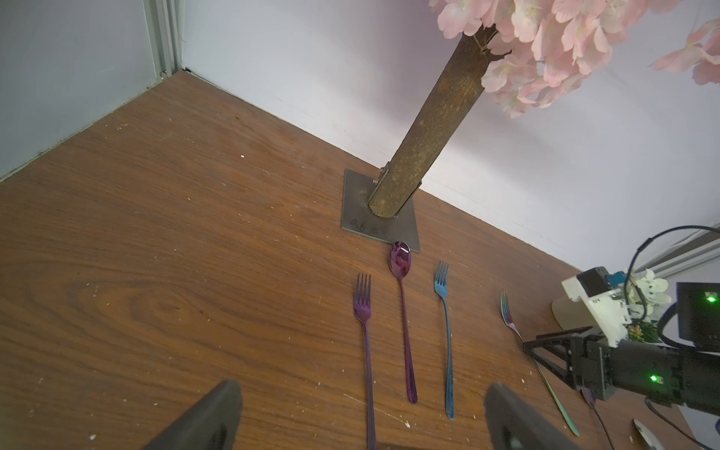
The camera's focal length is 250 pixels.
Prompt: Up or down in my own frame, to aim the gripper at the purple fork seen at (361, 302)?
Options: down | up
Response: down

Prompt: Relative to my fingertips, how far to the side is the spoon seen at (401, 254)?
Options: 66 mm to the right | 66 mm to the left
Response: 66 mm to the right

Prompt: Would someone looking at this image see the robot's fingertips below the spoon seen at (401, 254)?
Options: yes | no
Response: yes

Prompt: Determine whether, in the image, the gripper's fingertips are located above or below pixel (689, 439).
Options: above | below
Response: above

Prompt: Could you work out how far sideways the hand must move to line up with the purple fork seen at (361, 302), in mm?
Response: 1 mm to the right

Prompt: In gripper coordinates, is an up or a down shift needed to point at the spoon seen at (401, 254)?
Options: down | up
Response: down

